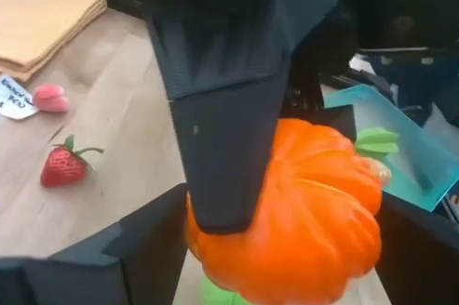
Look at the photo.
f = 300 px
Is the pumpkin at column 297, row 218 positioned less than 8cm from the arm's fingertips?
A: Yes
B: No
A
